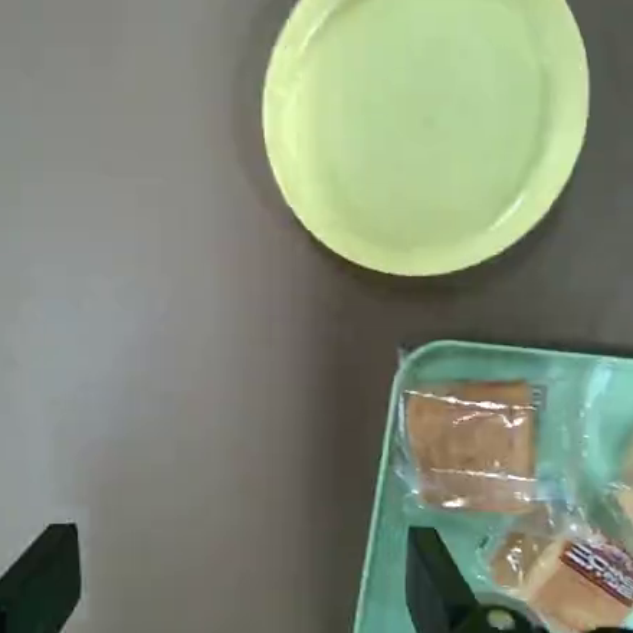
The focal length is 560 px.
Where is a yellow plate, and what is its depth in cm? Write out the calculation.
Location: (426, 131)
Endpoints: (265, 138), (583, 138)
Size in pixels = 583 − 265 = 318 px
Actual size ≈ 18.4 cm
Depth = focal length × actual size ÷ size in pixels = 560 × 18.4 ÷ 318 = 32.4 cm
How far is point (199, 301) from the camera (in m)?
0.366
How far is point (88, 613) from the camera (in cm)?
42.5
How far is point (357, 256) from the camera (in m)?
0.342
